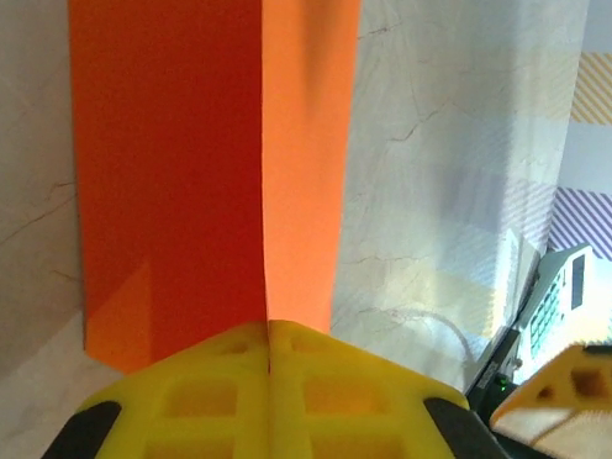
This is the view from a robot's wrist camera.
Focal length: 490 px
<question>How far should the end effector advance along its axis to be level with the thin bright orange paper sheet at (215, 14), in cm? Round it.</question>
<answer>4 cm</answer>
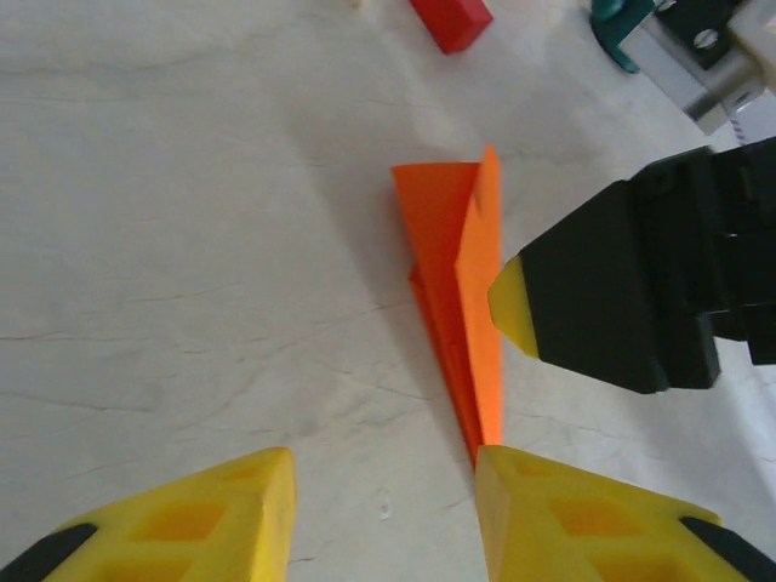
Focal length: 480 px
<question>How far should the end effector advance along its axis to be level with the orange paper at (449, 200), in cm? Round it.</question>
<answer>19 cm</answer>
